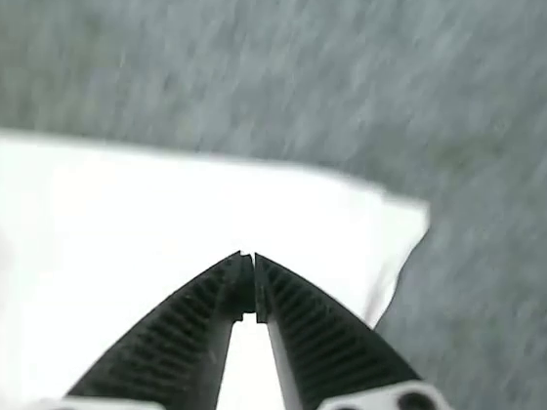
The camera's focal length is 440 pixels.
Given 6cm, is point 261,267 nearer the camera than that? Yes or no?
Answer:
No.
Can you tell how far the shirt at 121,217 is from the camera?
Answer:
Approx. 18.5cm.
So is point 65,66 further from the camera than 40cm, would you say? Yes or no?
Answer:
No.
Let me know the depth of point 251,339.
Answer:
Approx. 19.4cm.
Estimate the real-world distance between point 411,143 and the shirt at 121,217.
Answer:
Approx. 12.1cm.
